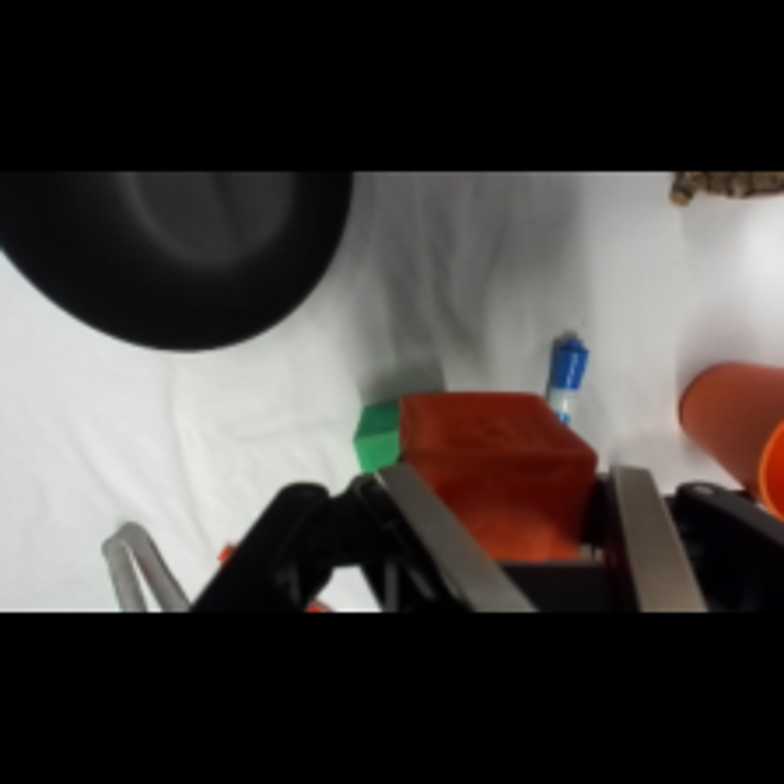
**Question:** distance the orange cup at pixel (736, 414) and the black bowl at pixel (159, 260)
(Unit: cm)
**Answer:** About 33.2 cm apart.

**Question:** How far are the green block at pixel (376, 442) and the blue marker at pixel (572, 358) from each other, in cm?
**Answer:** Estimated: 12.7 cm.

